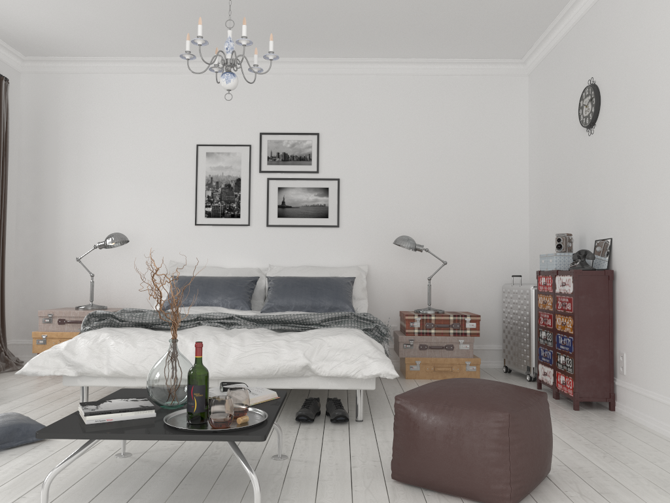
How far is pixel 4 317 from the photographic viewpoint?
17.8ft

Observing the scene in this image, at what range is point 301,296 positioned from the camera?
505 centimetres

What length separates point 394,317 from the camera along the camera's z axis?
225 inches

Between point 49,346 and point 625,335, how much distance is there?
14.9ft

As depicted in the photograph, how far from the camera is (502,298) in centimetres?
543

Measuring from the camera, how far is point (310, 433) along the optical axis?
3.23 meters

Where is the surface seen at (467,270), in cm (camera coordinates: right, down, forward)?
(131, 19, 572)

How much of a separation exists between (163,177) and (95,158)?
2.32 ft

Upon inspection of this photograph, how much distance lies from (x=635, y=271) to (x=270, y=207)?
335 cm

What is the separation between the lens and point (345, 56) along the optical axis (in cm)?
569

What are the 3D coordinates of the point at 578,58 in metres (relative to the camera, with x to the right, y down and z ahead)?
(1.91, -1.51, 4.55)

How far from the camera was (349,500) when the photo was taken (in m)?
2.27

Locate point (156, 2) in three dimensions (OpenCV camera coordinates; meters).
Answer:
(-1.42, -1.97, 4.60)

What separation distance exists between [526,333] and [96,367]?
341cm

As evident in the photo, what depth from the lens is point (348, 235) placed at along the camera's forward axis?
18.9ft

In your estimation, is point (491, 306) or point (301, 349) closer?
point (301, 349)

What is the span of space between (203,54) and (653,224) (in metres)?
4.27

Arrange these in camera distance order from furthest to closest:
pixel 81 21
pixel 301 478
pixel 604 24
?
pixel 81 21 > pixel 604 24 > pixel 301 478

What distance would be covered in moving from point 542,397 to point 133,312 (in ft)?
9.17

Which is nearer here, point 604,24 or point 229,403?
point 229,403

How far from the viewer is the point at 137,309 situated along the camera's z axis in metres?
4.06

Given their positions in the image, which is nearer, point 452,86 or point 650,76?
point 650,76

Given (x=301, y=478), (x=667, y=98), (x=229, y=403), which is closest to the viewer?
(x=229, y=403)
